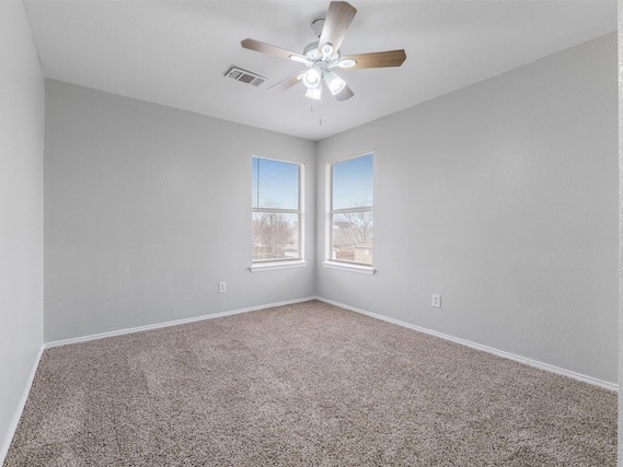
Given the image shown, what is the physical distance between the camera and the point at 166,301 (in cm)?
343

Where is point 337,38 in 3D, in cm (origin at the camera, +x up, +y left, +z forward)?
(118, -16, 186)

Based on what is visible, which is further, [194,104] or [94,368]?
[194,104]

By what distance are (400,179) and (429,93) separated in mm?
941

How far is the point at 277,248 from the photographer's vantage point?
4.54 metres

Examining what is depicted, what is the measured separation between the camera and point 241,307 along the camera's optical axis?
4033 millimetres

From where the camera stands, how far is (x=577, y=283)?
2400 mm

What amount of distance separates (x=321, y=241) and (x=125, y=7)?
3.51 m

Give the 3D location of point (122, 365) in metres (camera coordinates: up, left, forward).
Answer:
(-1.08, 1.55, 2.42)

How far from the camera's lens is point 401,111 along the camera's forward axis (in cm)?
359

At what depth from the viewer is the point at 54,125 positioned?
9.07 feet

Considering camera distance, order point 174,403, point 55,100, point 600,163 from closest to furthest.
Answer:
point 174,403, point 600,163, point 55,100

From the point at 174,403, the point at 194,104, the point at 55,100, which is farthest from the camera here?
the point at 194,104

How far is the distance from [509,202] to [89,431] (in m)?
3.44

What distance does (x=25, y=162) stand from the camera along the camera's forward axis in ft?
6.48

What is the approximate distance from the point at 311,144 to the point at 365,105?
4.79ft

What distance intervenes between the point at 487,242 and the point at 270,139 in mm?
2983

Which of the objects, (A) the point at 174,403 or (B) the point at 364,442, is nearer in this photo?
(B) the point at 364,442

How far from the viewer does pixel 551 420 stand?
187cm

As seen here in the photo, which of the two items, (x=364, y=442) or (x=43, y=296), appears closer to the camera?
(x=364, y=442)

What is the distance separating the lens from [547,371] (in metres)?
2.50

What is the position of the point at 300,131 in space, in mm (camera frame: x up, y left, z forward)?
(1454, 165, 4360)

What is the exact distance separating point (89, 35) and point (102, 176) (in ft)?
4.36
